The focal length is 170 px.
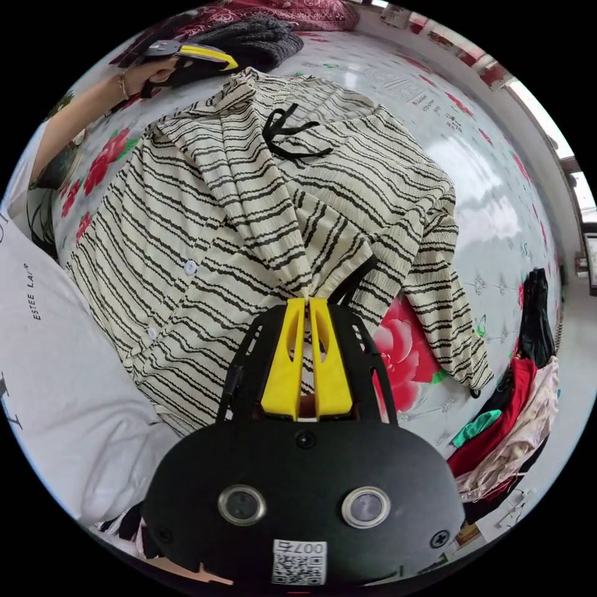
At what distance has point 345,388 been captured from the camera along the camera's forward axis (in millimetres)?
64

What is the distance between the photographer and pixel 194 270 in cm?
17.6

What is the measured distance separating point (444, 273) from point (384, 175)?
14.4cm

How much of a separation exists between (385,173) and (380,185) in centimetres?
2.8

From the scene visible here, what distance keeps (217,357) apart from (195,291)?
0.080m

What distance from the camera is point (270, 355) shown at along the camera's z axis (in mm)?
79

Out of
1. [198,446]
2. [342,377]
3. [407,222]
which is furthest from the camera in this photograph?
[407,222]

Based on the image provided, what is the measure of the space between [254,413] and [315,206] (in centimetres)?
17.8

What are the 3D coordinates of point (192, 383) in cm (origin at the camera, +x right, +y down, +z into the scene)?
(-13.9, 10.2, 18.7)

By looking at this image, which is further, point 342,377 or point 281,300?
point 281,300

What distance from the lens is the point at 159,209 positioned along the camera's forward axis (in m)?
0.168

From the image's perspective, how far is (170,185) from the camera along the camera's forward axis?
0.535 feet

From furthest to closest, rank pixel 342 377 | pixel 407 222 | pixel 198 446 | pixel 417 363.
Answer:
1. pixel 417 363
2. pixel 407 222
3. pixel 342 377
4. pixel 198 446

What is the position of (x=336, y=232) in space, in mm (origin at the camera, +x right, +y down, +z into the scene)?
(35, -70, 160)

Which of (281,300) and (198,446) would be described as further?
(281,300)

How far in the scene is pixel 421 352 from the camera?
0.647 feet

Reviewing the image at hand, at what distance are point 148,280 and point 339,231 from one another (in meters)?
0.242

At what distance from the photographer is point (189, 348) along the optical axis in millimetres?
183

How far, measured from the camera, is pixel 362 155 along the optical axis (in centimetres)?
16.4

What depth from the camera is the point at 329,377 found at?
68mm

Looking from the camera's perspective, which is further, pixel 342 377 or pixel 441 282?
pixel 441 282

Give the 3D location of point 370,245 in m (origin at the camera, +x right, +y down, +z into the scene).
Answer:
(0.075, -0.063, 0.170)

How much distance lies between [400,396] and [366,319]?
0.133 m
